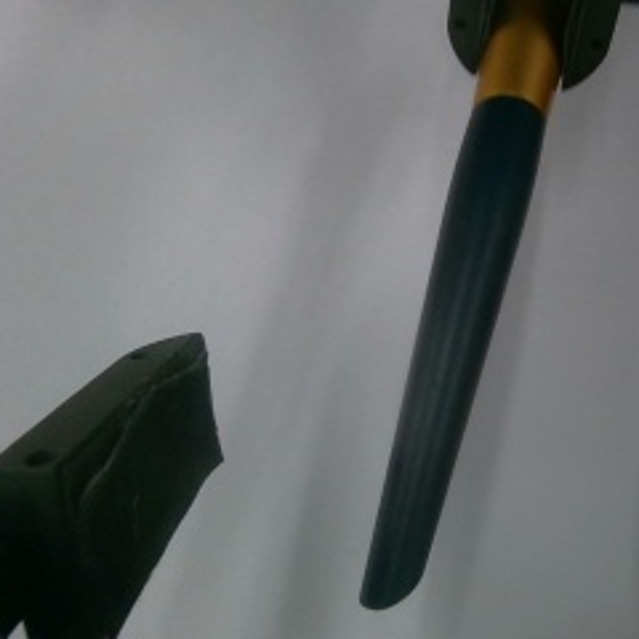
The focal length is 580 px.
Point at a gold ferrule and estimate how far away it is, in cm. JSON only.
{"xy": [517, 70], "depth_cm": 12.2}
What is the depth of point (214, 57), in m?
0.203
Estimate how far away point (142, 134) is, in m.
0.192
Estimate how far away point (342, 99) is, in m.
0.203
